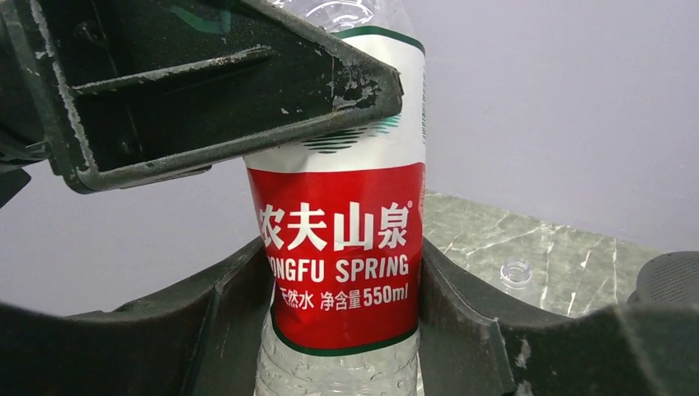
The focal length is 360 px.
Operator: I want to know how far the spot at pixel (332, 299) is from the camera. Measure in centimetres.
Robot: 10.3 cm.
Operator: Camera-to-spot at pixel (222, 277) range? Measure in centimetres.
Robot: 9.5 cm.
Operator: farther from camera: the spot at pixel (69, 266) than the spot at pixel (579, 275)?
Robot: No.
Operator: Please determine whether the spot at pixel (223, 39) is closer to the camera than the spot at pixel (490, 258).
Robot: Yes.
Operator: Could you work out the distance between the spot at pixel (69, 266) and the spot at pixel (579, 275)? Measure in centimetres.
Robot: 77.4 cm.
Operator: Less than 8 cm between the lens and the spot at pixel (317, 347)?
Robot: No.
